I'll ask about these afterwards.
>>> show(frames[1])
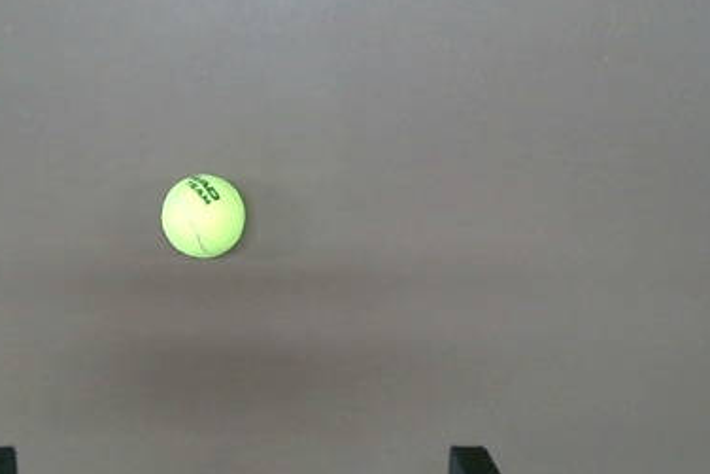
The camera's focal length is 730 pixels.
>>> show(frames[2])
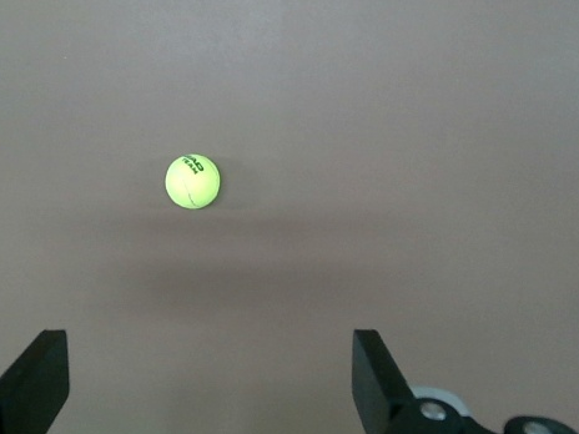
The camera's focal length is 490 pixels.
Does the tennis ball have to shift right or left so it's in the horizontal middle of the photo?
right
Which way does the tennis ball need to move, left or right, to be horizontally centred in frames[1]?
right
